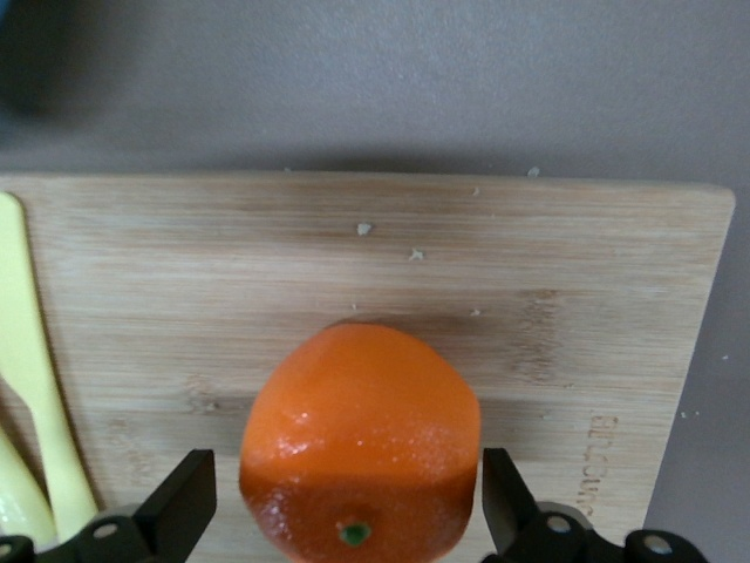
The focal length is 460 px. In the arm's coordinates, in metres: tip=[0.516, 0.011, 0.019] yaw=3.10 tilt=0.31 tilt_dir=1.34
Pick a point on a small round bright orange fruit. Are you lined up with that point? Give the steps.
Small round bright orange fruit: at (360, 440)
Where the gripper would land: (354, 433)
Gap right in the picture: about 0.007 m
Gap up in the picture: about 0.039 m
Picture right, in the arm's axes = (cos(yaw), sin(yaw)) = (cos(3.10), sin(3.10)) = (-0.999, 0.042)
Picture up, in the arm's axes = (-sin(yaw), cos(yaw)) = (-0.042, -0.999)
Move = gap right * picture right + gap up * picture up = 0.007 * (-0.999, 0.042) + 0.039 * (-0.042, -0.999) = (-0.009, -0.039) m
Target = tip + move = (0.516, 0.011) + (-0.009, -0.039) = (0.507, -0.028) m
Length of the move = sqrt((-0.009)^2 + (-0.039)^2) = 0.040 m
Lined up (within 0.02 m)? 0.040 >= 0.02, so no
